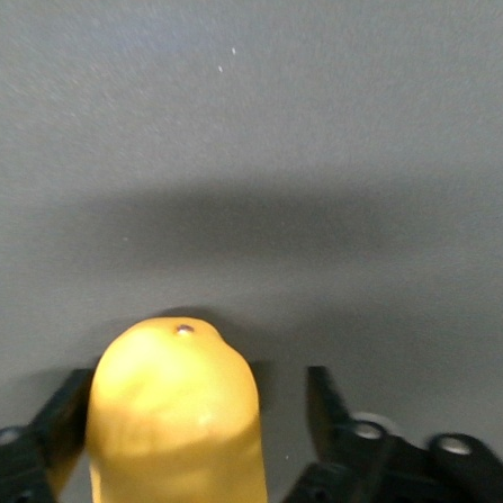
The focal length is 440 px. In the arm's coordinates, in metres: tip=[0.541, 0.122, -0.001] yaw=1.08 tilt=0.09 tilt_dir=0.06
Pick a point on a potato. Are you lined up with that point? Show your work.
Potato: at (177, 413)
Where the gripper would land: (202, 402)
Error right in the picture ≈ -0.006 m
Error up in the picture ≈ 0.020 m (measured parallel to the ground, though from here the point appears below the landing spot)
Picture right, in the arm's axes = (cos(yaw), sin(yaw)) = (cos(1.08), sin(1.08)) = (0.471, 0.882)
Picture up, in the arm's axes = (-sin(yaw), cos(yaw)) = (-0.882, 0.471)
Move = error right * picture right + error up * picture up = -0.006 * (0.471, 0.882) + 0.020 * (-0.882, 0.471) = (-0.020, 0.004) m
New position = tip + move = (0.541, 0.122) + (-0.020, 0.004) = (0.521, 0.126) m
Distance to move = sqrt((-0.020)^2 + 0.004^2) = 0.02040 m
Lined up (within 0.02 m)? 0.02040 >= 0.02, so no
